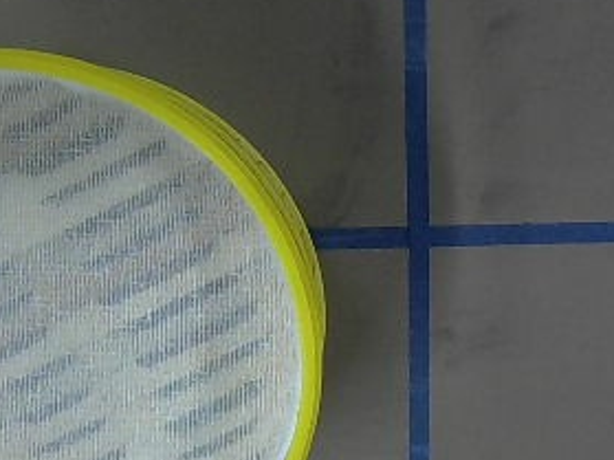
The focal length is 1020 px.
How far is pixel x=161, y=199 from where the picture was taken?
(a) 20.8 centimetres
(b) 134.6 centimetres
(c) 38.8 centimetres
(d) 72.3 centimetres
c
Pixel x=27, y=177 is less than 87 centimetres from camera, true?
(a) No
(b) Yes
b
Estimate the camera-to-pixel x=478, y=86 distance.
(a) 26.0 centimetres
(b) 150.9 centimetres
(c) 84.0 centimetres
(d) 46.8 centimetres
d
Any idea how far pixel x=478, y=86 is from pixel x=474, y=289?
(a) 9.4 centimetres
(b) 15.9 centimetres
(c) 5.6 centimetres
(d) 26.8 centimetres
a
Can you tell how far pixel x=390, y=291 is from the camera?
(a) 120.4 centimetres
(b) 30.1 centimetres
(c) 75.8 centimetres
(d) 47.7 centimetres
d
